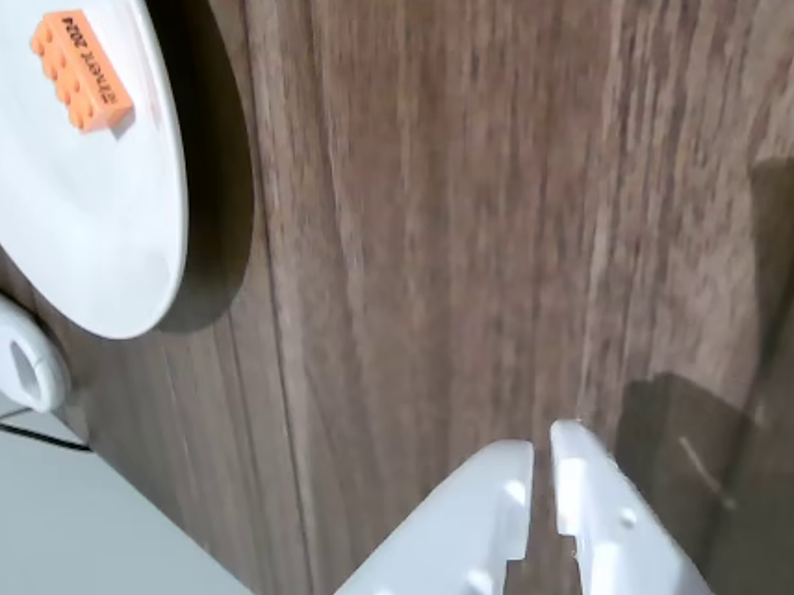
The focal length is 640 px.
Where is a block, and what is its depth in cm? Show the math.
Position in the image: (91, 89)
Endpoints: (50, 14), (108, 126)
Span in the image = √((108 - 50)² + (126 - 14)²) = 126 px
Actual span ≈ 3.8 cm
Distance from the camera = focal length × actual span / span in the image = 640 × 3.8 / 126 = 19.3 cm
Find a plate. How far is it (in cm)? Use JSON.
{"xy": [86, 210], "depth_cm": 25.5}
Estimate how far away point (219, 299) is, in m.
0.233
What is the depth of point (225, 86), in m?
0.191
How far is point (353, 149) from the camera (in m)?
0.167
